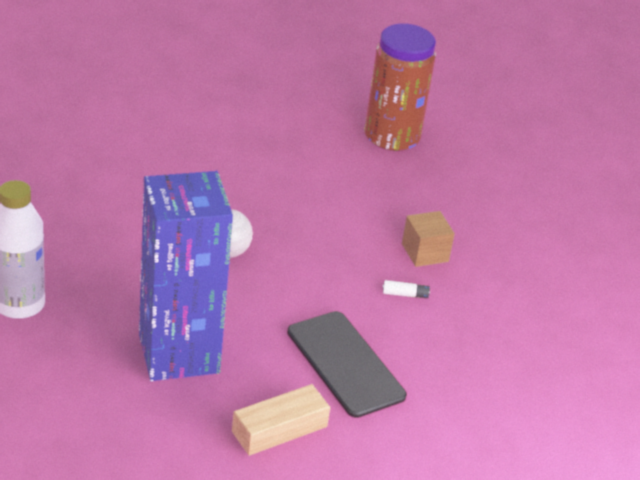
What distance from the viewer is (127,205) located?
1619 millimetres

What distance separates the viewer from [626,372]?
4.887 ft

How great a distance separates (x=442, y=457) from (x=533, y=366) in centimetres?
17.3

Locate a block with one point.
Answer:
[280, 419]

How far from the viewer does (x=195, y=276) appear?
133.2 centimetres

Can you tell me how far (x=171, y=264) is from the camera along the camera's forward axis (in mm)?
1315

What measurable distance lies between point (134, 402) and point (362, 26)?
0.79m

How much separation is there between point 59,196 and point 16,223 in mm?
233

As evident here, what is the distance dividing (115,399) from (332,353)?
0.23m

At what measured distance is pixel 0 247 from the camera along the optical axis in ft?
4.60

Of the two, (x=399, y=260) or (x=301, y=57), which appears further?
(x=301, y=57)

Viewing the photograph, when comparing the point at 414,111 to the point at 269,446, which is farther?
the point at 414,111

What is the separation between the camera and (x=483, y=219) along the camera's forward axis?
1.67 meters

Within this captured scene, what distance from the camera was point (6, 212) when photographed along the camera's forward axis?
138.6 centimetres

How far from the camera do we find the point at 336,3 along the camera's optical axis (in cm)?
202.6

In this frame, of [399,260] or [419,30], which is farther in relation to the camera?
[419,30]

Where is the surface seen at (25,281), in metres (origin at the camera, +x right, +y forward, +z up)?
(-0.298, 1.429, -0.042)

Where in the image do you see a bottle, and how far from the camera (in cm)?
(20, 252), 140.3 cm

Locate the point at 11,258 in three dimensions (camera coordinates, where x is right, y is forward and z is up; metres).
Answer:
(-0.307, 1.406, -0.018)
